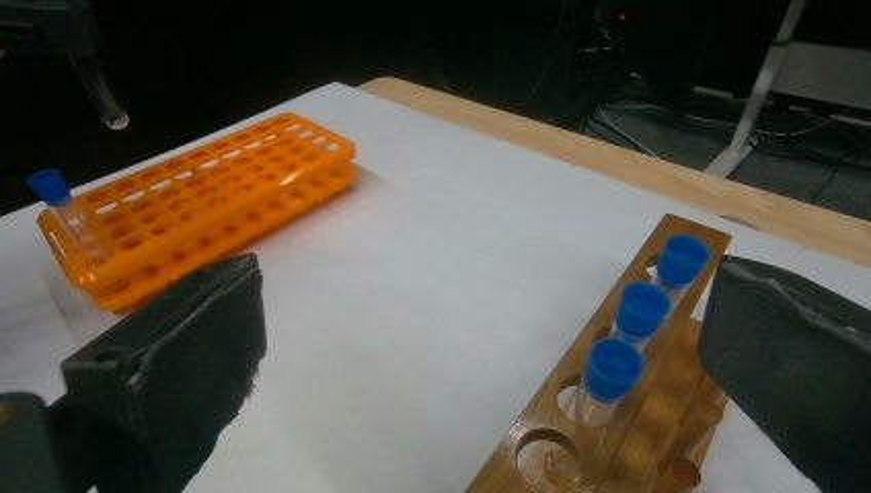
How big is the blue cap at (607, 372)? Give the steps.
Real size ≈ 2.0 cm
Endpoints: (592, 393), (629, 343)
Size in the image = √((629 − 592)² + (393 − 343)²) = 62 px
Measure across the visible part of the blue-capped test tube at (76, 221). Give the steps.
Real size ≈ 6.9 cm
Endpoints: (39, 172), (105, 258)
Size in the image = √((105 − 39)² + (258 − 172)²) = 108 px
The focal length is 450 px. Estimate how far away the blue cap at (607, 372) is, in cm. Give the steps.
Distance from the camera = focal length × real size ÷ size in the image = 450 × 2.0 ÷ 62 = 14.5 cm
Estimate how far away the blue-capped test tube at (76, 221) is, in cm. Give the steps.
Distance from the camera = focal length × real size ÷ size in the image = 450 × 6.9 ÷ 108 = 28.8 cm
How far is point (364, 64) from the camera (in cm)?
152.1
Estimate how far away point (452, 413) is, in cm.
26.2
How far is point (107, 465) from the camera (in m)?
0.054
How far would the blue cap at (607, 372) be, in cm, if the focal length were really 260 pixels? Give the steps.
Distance from the camera = focal length × real size ÷ size in the image = 260 × 2.0 ÷ 62 = 8.4 cm
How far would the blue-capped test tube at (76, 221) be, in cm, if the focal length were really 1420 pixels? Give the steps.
Distance from the camera = focal length × real size ÷ size in the image = 1420 × 6.9 ÷ 108 = 90.7 cm
